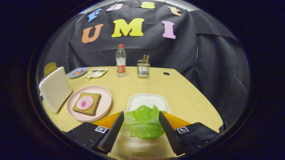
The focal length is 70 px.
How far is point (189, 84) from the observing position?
41.9 cm

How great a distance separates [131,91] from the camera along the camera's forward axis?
0.336 metres

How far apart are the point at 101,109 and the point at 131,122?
4.78 inches

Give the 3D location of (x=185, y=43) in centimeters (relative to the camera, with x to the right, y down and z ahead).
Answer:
(51.4, -54.9, 65.2)

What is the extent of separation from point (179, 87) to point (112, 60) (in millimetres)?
738

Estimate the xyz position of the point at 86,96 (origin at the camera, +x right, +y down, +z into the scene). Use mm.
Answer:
(-242, 71, 217)

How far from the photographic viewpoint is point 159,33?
0.617m

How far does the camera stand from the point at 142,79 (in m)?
0.458

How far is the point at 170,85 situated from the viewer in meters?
0.399

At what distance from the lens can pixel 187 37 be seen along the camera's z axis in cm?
60.5

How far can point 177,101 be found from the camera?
0.278 metres

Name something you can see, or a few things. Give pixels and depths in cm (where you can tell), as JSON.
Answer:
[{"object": "greens", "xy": [142, 123]}, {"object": "toaster", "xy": [55, 88]}, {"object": "plate", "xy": [104, 106], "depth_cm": 21.4}, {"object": "table", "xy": [178, 88], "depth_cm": 37.1}, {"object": "tray", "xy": [147, 100], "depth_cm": 27.5}, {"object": "bottle", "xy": [121, 61], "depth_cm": 40.0}]

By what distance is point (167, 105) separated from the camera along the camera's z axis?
0.788 feet

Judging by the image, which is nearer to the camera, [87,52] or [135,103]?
[135,103]

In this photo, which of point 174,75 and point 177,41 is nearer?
point 174,75

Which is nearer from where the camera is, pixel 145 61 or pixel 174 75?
pixel 145 61

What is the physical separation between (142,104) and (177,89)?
0.742ft

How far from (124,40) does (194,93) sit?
2.766 ft
